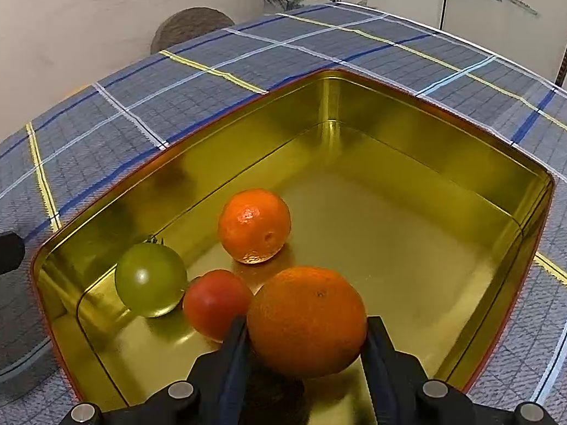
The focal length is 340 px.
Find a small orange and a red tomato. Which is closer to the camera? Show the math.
Small orange: at (305, 318), depth ≈ 9.9 cm
Red tomato: at (217, 296), depth ≈ 13.8 cm
Compare the depths: 9.9 < 13.8
Closer: small orange
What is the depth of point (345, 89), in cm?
22.7
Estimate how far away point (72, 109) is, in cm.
32.4
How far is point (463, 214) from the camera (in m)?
0.197
